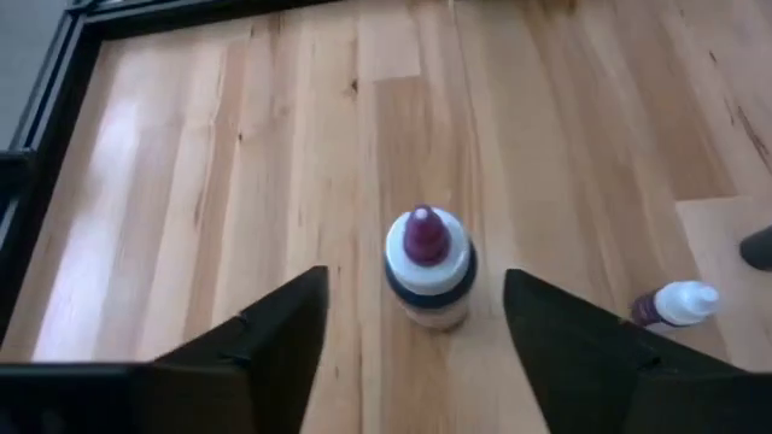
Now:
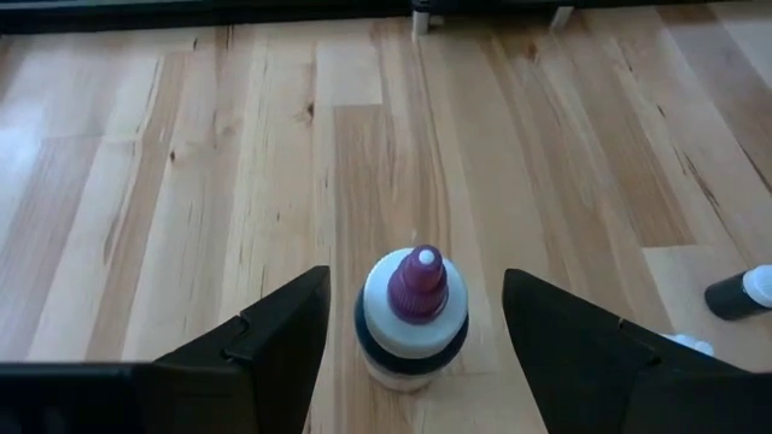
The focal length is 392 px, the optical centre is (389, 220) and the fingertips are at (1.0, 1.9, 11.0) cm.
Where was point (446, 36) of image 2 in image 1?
[483, 1]
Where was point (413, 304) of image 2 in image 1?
[421, 252]
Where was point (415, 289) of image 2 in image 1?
[420, 240]
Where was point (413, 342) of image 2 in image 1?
[427, 282]
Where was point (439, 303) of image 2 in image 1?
[442, 249]
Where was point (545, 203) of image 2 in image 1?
[577, 160]
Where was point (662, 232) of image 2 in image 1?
[700, 185]
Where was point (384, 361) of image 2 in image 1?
[406, 297]
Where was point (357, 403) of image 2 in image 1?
[398, 338]
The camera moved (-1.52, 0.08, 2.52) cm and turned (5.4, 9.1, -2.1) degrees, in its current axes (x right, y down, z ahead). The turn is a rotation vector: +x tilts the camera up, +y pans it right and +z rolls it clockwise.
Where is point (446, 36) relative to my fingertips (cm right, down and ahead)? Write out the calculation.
Match in image 1: (483, 1)
Lens distortion: small
Corrected for the turn = (483, 1) rotated by (-5.4, -9.1, 2.1) degrees = (423, 54)
Disparity in x = 423 − 446 = -23 px
Pixels from centre = 423 − 389 = 34 px
Depth = (focal length × move right − pixels from centre × move ahead) ÷ disparity = (392 × (-1.52) − 34 × 2.52) ÷ (-23) = (-595.84 − 85.68) ÷ (-23) = -681.52 ÷ (-23) = 29.6 cm
Right of the camera = (x − centre x) × depth ÷ focal length = (446 − 389) × 29.6 ÷ 392 = 4.3 cm
Down from the camera = (y − centre y) × depth ÷ focal length = (36 − 220) × 29.6 ÷ 392 = -13.9 cm
From the fingertips = (right, down, depth) − fingertips = (4.3, -13.9, 29.6) − (1.0, 1.9, 11.0) = (3.3, -15.8, 18.6) cm
Would the fingertips close on that exact spot? no
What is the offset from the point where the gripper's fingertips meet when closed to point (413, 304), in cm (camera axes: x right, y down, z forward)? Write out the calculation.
Match in image 1: (421, 252)
Lens distortion: small
Corrected for the turn = (421, 252) rotated by (-5.4, -9.1, 2.1) degrees = (357, 290)
Disparity in x = 357 − 413 = -56 px
Pixels from centre = 357 − 389 = -32 px
Depth = (focal length × move right − pixels from centre × move ahead) ÷ disparity = (392 × (-1.52) − (-32) × 2.52) ÷ (-56) = (-595.84 − (-80.64)) ÷ (-56) = -515.2 ÷ (-56) = 9.2 cm
Right of the camera = (x − centre x) × depth ÷ focal length = (413 − 389) × 9.2 ÷ 392 = 0.6 cm
Down from the camera = (y − centre y) × depth ÷ focal length = (304 − 220) × 9.2 ÷ 392 = 2.0 cm
From the fingertips = (right, down, depth) − fingertips = (0.6, 2.0, 9.2) − (1.0, 1.9, 11.0) = (-0.4, 0.1, -1.8) cm
Would the fingertips close on that exact spot? yes
